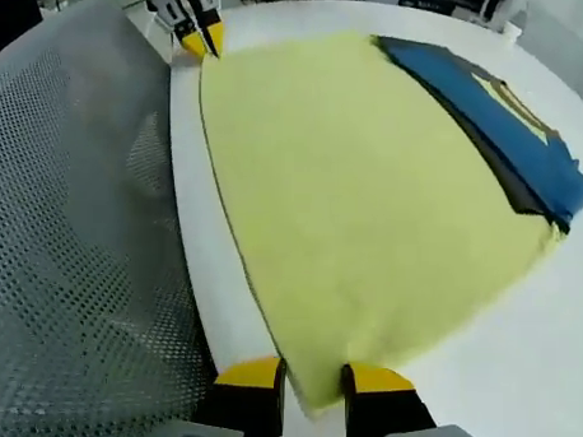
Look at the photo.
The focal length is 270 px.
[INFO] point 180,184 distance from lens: 18.1 cm
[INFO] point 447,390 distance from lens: 10.4 cm
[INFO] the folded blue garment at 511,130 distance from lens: 22.2 cm
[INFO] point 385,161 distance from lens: 18.9 cm
